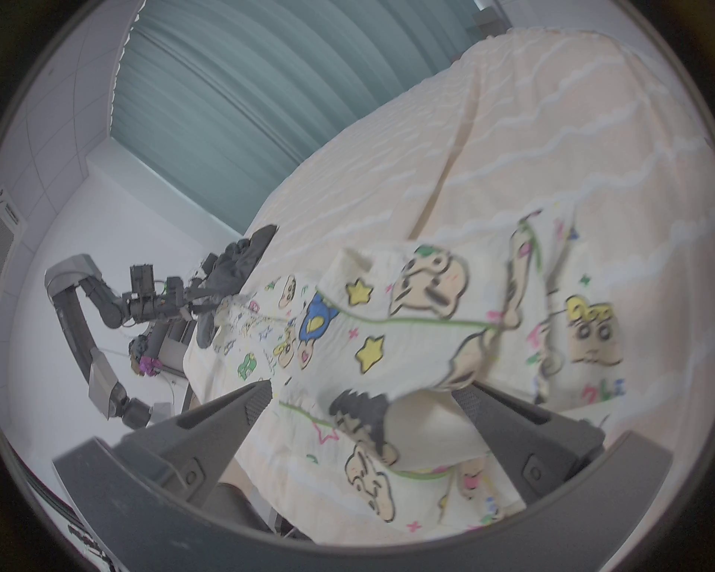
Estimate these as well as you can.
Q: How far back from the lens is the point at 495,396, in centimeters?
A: approximately 6.3 centimeters
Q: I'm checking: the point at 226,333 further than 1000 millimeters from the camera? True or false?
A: false
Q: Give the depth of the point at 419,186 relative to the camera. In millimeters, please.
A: approximately 210 millimeters
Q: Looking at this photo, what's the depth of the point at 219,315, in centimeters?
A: approximately 39.4 centimeters
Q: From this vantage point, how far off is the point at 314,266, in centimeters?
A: approximately 29.4 centimeters
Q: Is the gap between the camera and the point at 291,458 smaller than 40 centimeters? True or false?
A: true
